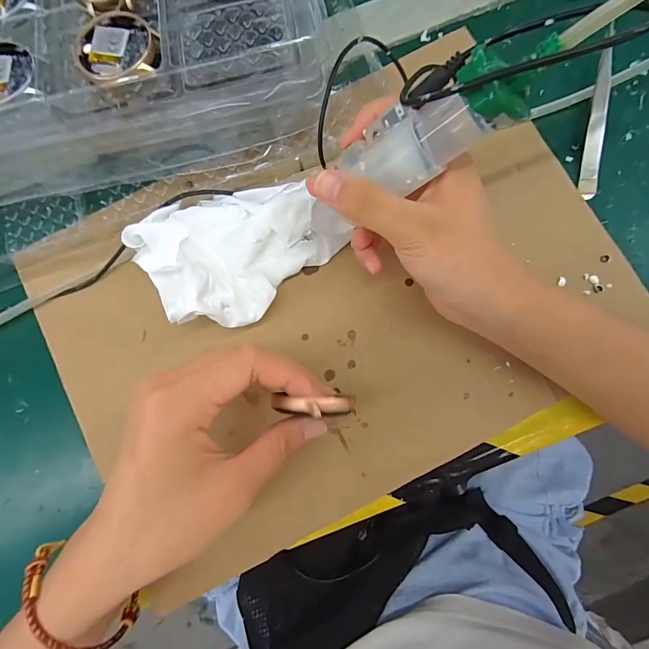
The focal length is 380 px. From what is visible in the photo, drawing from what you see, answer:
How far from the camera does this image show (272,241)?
25.1cm

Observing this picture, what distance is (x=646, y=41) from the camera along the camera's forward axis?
0.910ft

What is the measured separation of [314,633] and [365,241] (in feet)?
1.082

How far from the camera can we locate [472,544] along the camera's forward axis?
374mm

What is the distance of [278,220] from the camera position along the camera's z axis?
0.805ft

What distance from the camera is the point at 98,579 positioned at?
154mm

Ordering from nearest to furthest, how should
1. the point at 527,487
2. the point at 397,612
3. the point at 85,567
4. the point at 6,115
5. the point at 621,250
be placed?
the point at 85,567
the point at 6,115
the point at 621,250
the point at 397,612
the point at 527,487

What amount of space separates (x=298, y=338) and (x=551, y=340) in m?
0.148

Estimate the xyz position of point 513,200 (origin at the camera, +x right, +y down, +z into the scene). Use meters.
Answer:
(0.130, -0.085, 0.264)

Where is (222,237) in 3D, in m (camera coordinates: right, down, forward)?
(-0.066, -0.056, 0.250)

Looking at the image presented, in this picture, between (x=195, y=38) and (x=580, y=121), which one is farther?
(x=580, y=121)

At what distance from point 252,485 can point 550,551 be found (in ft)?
1.253

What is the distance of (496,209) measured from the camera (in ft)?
0.864

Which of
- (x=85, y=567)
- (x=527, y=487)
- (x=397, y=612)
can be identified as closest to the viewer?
(x=85, y=567)

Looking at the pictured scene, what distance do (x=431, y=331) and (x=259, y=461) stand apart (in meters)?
0.140

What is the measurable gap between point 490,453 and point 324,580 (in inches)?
8.08

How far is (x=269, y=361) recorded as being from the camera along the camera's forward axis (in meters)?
0.173

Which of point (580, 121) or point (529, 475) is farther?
point (529, 475)

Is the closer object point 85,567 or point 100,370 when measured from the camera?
point 85,567

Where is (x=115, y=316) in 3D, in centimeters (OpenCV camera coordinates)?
(-14.5, -0.6, 26.6)

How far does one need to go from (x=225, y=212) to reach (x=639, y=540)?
1.264 meters

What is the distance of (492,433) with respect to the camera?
24.3cm

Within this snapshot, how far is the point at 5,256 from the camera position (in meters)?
0.272
